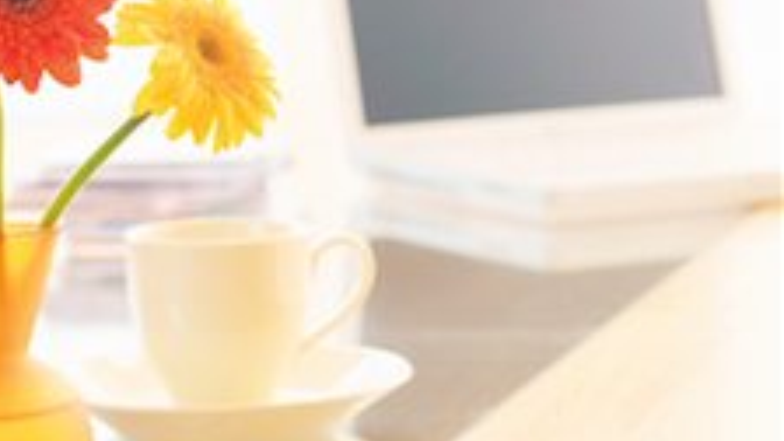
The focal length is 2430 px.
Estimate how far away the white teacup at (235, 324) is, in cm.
119.0
